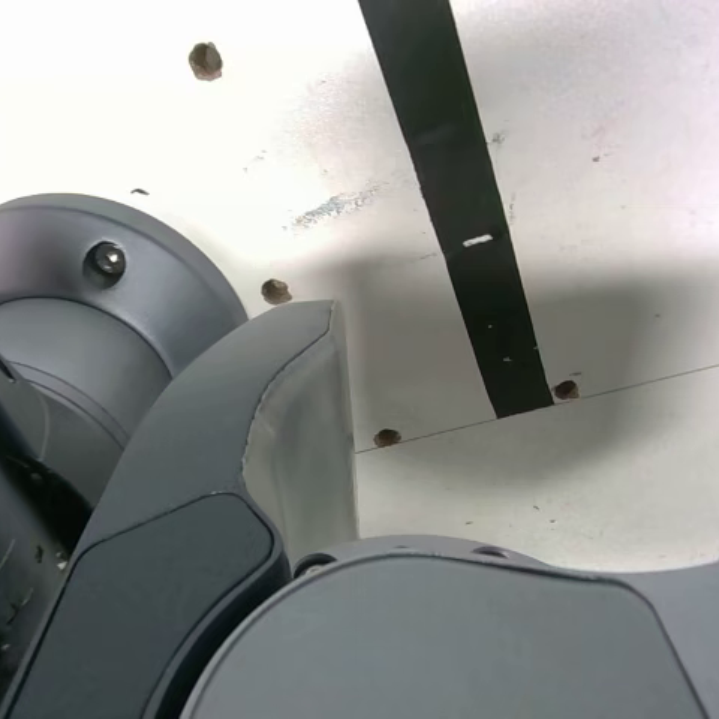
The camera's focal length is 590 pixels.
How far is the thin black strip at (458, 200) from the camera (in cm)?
15.9
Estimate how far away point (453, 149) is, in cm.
15.6
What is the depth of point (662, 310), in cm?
18.0
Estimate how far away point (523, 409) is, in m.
0.20
